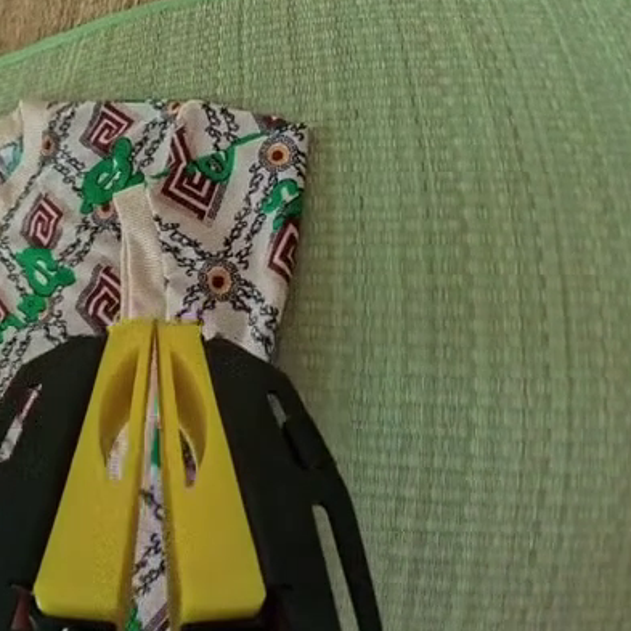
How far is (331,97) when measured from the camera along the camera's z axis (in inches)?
12.51

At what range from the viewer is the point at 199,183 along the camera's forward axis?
0.306 metres

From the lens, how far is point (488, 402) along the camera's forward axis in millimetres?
263

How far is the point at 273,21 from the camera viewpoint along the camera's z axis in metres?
0.341

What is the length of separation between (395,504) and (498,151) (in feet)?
0.753

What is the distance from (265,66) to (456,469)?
1.013 ft

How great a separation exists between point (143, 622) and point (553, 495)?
25.6 cm

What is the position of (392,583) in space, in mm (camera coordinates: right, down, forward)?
(54, 151, 243)

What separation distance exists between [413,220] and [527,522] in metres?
0.190

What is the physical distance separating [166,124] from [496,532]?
35.3 centimetres

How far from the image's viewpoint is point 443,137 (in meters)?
0.302

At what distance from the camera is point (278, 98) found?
32.3 cm

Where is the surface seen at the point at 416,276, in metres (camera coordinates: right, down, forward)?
(0.062, -0.023, 0.283)

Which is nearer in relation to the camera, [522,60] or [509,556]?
[509,556]

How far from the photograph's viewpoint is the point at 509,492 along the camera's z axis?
25.0 cm

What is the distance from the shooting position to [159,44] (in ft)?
1.153

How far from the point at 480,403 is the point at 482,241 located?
96 mm

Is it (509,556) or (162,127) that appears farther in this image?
(162,127)

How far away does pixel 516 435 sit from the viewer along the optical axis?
0.257 m

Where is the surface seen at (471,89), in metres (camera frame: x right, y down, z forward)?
(0.120, -0.157, 0.309)

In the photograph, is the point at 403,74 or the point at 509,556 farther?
the point at 403,74
